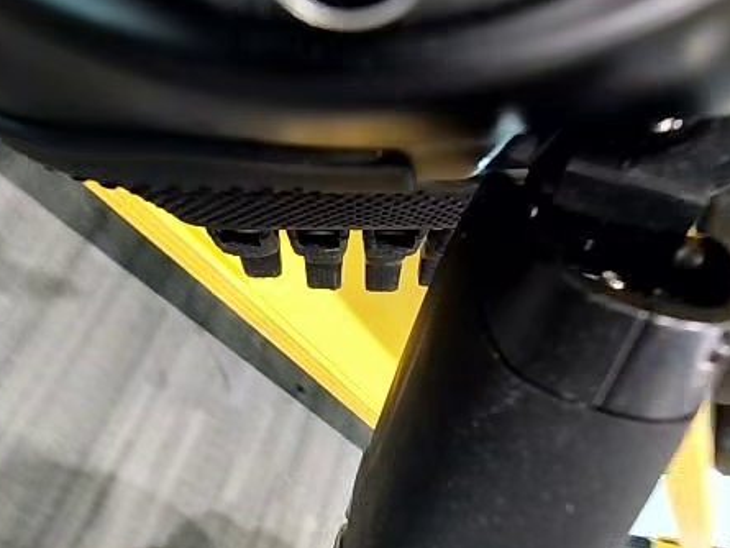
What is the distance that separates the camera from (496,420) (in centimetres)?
6.9

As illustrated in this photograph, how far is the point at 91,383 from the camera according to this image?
585 millimetres

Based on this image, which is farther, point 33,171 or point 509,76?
point 33,171

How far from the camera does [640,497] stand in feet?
0.231

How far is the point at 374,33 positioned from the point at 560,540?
7.3 cm

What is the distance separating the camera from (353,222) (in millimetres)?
95

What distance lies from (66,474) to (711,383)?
65.9 cm

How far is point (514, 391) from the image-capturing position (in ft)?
0.219

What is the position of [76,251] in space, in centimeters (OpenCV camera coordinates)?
(-34.1, -2.5, 59.0)

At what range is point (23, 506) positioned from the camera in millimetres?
514

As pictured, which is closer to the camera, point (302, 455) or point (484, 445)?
point (484, 445)

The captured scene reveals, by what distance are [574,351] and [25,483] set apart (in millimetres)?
639

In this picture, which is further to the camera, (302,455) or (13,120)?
(302,455)

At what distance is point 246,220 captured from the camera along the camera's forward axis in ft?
0.319

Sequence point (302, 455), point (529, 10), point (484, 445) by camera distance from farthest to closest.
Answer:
point (302, 455)
point (484, 445)
point (529, 10)

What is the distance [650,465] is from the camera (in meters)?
0.068

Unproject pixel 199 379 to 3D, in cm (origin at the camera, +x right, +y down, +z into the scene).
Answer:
(-23.9, 15.3, 70.3)

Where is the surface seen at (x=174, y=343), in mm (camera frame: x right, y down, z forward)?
(-263, 97, 678)

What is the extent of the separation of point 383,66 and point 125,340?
0.656 metres

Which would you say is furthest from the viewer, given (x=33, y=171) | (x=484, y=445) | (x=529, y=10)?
(x=33, y=171)

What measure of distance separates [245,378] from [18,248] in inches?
13.79

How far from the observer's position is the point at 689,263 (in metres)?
0.064
